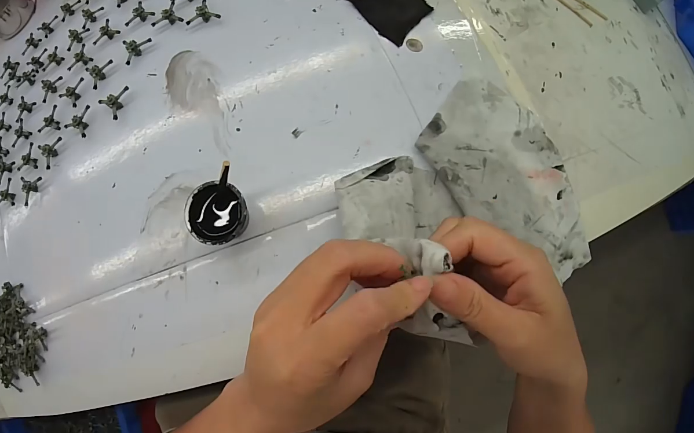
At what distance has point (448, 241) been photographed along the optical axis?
174mm

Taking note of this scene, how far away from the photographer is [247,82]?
243mm

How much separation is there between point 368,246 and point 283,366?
0.06 m

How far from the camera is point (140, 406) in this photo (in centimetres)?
41.2

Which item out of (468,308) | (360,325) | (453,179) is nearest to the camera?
(360,325)

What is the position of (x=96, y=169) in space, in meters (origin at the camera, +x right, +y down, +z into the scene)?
(-0.193, -0.043, 0.228)

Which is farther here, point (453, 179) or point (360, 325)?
point (453, 179)

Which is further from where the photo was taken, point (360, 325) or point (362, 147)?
point (362, 147)

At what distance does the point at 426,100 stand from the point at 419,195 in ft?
0.24

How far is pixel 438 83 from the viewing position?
254 millimetres

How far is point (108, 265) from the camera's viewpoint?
0.22 m

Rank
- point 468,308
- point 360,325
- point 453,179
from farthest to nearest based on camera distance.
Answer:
point 453,179
point 468,308
point 360,325

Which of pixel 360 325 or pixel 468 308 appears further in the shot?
pixel 468 308

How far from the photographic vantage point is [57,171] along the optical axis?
22.5cm

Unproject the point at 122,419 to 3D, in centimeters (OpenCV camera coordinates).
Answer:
(-34.0, 31.0, 40.2)

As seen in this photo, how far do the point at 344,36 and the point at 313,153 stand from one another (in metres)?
0.10

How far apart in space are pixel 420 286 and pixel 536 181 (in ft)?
0.52

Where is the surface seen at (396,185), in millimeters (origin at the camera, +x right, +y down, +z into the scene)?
(31, -20, 219)

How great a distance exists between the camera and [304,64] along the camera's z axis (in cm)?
24.7

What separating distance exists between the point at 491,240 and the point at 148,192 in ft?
0.74

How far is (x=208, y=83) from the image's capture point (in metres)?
0.24

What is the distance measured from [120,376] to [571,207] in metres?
0.38

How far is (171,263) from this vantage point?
224 millimetres
